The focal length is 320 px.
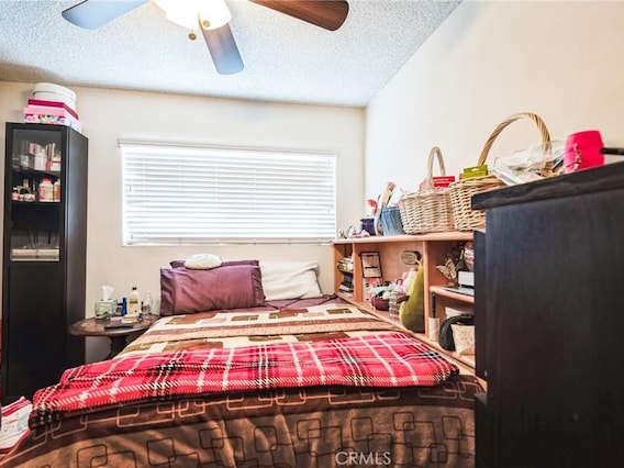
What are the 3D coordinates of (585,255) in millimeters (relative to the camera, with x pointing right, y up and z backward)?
(306, -24, -377)

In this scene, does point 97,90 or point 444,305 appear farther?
point 97,90

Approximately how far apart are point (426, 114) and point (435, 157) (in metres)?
0.28

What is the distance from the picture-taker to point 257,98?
2.66m

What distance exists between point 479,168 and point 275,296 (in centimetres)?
175

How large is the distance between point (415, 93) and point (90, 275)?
2.66 meters

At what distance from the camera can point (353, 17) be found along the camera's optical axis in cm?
171

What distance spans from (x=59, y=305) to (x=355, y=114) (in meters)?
2.72

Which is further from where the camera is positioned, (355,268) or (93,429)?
(355,268)

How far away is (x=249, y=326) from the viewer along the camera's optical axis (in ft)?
5.51

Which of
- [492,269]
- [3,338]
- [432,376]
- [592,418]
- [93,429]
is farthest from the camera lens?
[3,338]

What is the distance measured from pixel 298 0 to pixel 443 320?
144cm

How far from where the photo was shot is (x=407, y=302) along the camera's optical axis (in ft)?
5.07

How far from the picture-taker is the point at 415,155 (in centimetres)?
211

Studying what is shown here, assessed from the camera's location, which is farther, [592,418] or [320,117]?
[320,117]

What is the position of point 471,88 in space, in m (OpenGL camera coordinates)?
(0.78, 0.71, -1.61)

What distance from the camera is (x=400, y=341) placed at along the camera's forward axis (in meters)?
1.33

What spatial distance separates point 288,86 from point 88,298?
87.0 inches

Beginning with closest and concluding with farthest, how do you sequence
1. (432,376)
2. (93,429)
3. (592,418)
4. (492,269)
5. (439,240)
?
(592,418), (492,269), (93,429), (432,376), (439,240)

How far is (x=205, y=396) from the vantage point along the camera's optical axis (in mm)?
942

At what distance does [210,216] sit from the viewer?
103 inches

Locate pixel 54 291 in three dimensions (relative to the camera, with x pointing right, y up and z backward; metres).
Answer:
(-1.73, -0.39, -2.11)

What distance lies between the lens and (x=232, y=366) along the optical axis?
105cm
